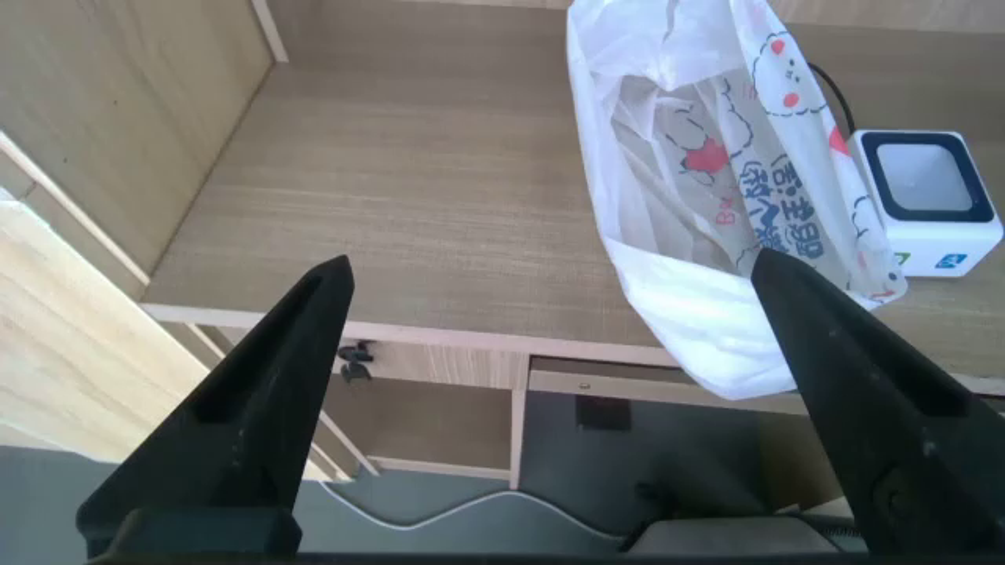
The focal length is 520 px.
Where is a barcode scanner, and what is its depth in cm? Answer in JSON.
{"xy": [927, 187], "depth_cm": 40.7}
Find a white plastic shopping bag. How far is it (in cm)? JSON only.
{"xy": [708, 187], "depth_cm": 47.1}
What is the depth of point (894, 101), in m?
0.561
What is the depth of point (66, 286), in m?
0.405
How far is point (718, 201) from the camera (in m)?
0.459
